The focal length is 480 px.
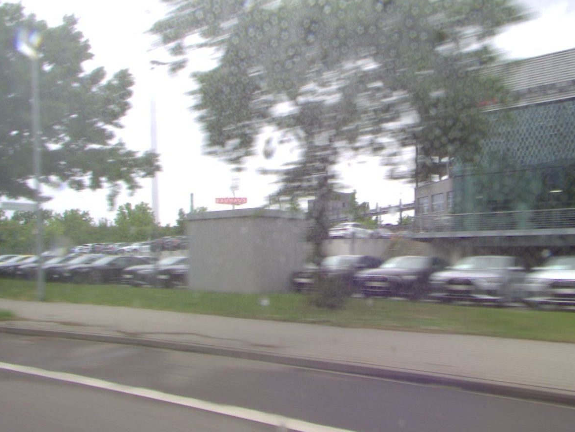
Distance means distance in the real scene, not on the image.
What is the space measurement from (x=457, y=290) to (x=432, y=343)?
4834mm

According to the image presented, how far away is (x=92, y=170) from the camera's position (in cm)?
2725

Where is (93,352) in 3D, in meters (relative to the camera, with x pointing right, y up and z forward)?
(-3.16, -2.18, 8.33)

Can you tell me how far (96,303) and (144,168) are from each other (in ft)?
36.3

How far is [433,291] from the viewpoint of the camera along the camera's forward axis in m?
12.5

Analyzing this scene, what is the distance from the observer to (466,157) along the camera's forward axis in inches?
410

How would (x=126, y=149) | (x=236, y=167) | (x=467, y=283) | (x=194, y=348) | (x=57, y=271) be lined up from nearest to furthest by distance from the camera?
1. (x=194, y=348)
2. (x=467, y=283)
3. (x=236, y=167)
4. (x=57, y=271)
5. (x=126, y=149)

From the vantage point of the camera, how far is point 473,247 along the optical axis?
29.6 metres

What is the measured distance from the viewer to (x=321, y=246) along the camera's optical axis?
11.4 metres

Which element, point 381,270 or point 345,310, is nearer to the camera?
point 345,310

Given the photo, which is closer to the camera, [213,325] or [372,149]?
[213,325]

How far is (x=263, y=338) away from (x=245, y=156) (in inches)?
226

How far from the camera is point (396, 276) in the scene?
518 inches

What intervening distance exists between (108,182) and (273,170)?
1558 cm

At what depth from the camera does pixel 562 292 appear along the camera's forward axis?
1009cm

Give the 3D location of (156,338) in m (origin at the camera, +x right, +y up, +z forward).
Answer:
(-2.37, -2.17, 9.11)

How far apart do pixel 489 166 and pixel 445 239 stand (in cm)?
5330

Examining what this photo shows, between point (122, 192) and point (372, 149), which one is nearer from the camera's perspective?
point (372, 149)

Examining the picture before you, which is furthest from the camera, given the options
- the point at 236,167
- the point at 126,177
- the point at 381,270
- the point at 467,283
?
the point at 126,177

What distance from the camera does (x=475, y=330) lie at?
8.02 m

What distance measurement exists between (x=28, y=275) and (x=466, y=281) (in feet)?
79.6

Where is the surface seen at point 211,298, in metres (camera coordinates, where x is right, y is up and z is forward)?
(-2.14, -2.29, 14.11)

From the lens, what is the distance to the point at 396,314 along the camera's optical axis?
32.0ft
